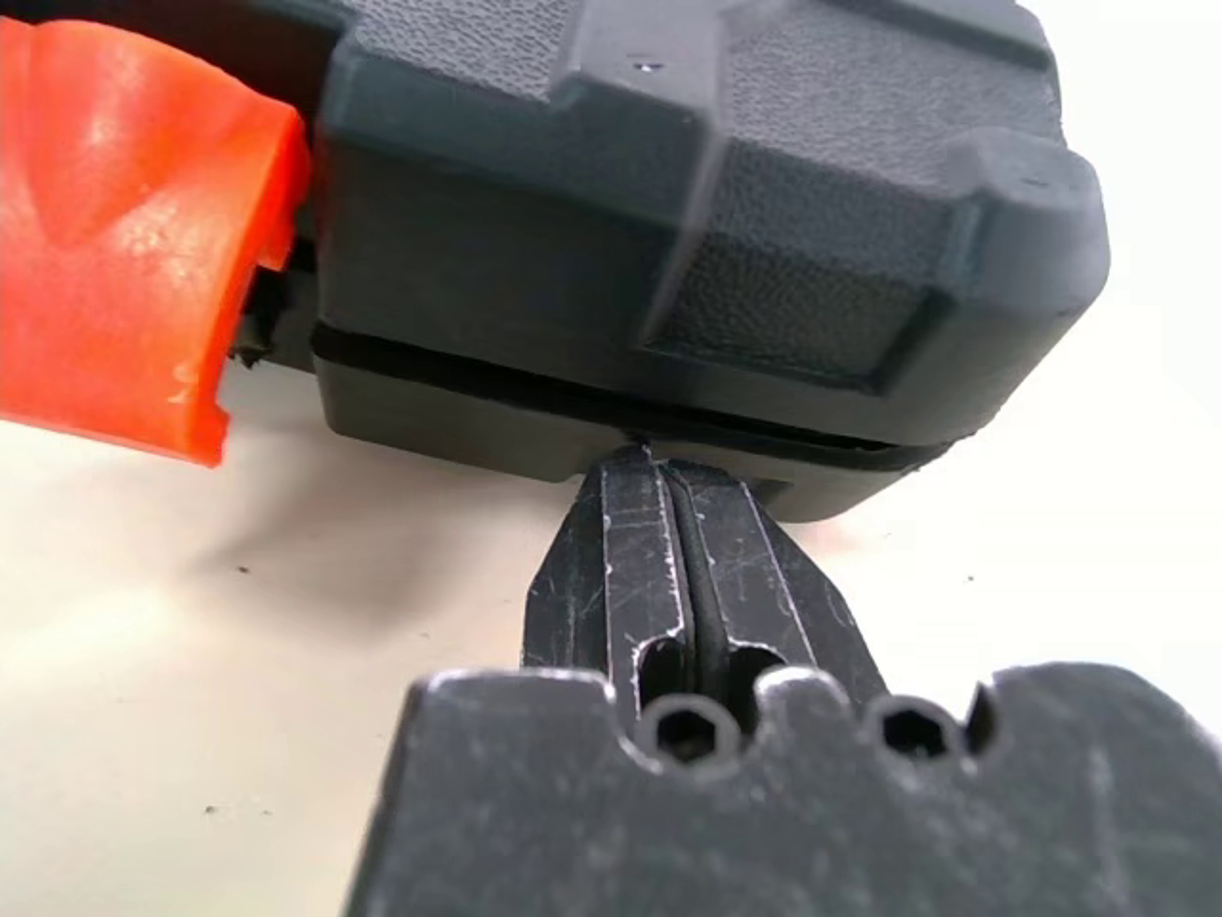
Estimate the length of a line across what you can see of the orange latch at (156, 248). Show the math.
True size ≈ 3.5 cm
Endpoints: (156, 41), (156, 453)
Size in pixels = 453 - 41 = 412 px
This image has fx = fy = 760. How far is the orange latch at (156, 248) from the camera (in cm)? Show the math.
Distance from the camera = focal length · true size / size in pixels = 760 · 3.5 / 412 = 6.5 cm
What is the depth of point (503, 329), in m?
0.080
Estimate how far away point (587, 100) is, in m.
0.065
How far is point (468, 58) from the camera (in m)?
0.066
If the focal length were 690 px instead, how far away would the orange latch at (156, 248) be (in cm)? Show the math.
Distance from the camera = focal length · true size / size in pixels = 690 · 3.5 / 412 = 5.9 cm
